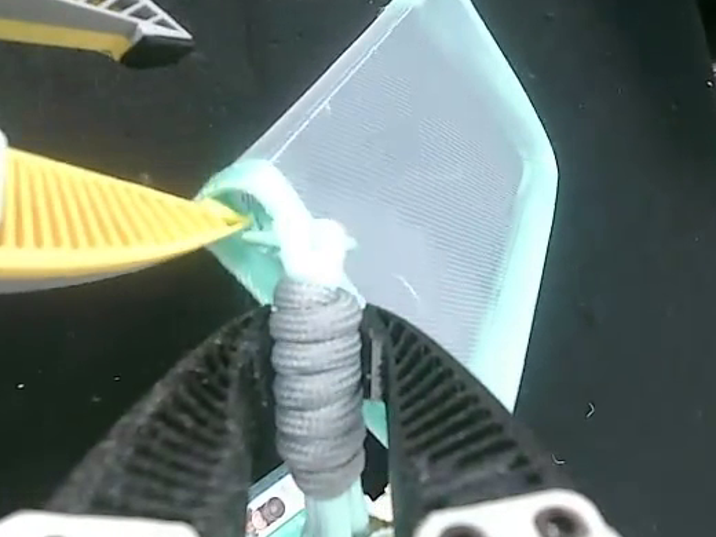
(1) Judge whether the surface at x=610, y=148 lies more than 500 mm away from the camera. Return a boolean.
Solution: False
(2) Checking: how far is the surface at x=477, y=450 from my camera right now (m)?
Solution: 0.09 m
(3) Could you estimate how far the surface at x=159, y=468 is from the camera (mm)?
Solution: 91 mm
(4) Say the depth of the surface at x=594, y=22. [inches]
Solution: 15 in
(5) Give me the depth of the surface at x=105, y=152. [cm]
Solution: 26 cm
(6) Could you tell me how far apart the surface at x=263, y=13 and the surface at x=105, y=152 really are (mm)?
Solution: 95 mm
